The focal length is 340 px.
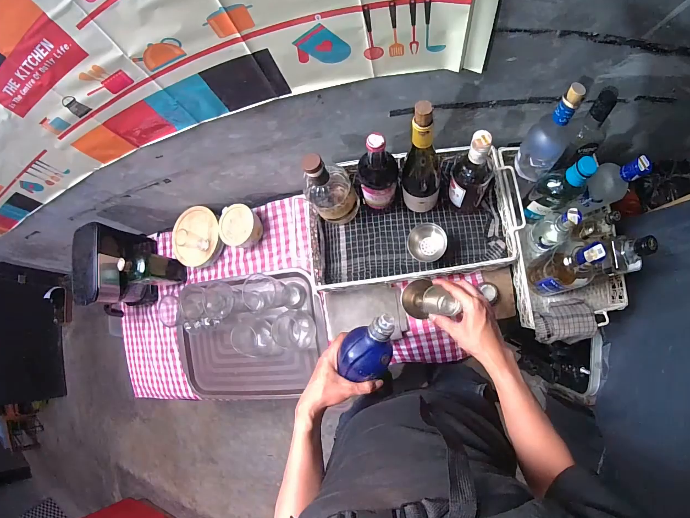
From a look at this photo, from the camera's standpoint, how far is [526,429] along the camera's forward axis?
1.265 feet

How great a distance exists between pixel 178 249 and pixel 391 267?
56.5 cm

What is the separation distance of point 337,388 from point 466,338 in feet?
0.70

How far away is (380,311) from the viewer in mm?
693

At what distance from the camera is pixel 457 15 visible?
1.018ft

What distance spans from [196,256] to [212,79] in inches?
20.83

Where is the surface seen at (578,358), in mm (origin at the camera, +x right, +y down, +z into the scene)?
(584, 262, 689)

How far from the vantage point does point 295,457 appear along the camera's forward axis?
1.481 feet

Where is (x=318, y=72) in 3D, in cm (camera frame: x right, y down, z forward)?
(-4.8, -25.8, 42.2)

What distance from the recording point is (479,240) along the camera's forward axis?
2.237 feet

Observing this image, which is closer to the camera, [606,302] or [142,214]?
[606,302]

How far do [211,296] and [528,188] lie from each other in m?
0.78

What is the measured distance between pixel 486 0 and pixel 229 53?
318mm

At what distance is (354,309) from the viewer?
2.316 ft

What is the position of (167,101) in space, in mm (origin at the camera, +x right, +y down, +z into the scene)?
(-285, -232, 428)

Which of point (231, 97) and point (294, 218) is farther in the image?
point (294, 218)

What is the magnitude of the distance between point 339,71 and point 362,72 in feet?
0.11

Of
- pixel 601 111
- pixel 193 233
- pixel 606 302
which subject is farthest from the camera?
pixel 193 233

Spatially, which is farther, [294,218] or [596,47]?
[294,218]

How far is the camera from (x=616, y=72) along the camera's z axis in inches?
14.52

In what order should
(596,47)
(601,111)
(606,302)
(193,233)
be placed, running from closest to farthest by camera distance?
(596,47) < (601,111) < (606,302) < (193,233)

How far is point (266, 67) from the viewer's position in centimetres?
39.7

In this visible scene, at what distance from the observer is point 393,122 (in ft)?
1.89
